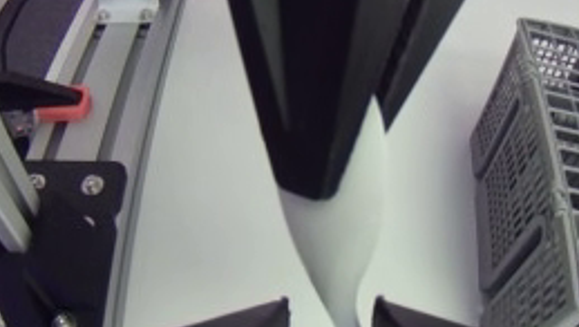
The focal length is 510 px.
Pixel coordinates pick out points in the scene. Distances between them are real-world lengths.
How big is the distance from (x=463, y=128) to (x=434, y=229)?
4.37 inches

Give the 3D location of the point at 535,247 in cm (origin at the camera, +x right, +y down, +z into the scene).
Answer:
(13.0, 4.5, 24.6)

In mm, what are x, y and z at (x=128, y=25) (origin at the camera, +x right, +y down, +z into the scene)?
(-138, -117, 408)

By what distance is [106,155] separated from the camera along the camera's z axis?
1.054 feet

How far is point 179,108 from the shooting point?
40.5cm

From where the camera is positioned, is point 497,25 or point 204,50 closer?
point 204,50

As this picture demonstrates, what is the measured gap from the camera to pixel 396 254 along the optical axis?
0.331m

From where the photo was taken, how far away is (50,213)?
0.224m

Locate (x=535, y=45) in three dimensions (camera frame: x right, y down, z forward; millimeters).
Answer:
(157, -77, 295)

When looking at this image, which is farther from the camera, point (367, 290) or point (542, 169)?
point (367, 290)

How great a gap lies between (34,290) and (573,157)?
27.9 cm

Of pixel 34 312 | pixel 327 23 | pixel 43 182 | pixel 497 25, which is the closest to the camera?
pixel 327 23

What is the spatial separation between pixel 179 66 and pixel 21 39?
4.476ft

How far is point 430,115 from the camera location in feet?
1.375

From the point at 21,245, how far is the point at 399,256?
23.2 centimetres

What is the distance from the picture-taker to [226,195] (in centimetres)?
35.3

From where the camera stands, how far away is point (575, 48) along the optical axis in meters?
0.299

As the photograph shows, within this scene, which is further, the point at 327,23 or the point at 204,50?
the point at 204,50

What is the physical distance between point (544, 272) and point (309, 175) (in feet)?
0.616

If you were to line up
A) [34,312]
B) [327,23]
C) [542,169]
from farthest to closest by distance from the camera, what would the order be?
[542,169]
[34,312]
[327,23]

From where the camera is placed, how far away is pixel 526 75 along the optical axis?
0.278 meters

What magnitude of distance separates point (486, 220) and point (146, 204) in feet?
0.772

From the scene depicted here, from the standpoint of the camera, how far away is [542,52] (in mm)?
294
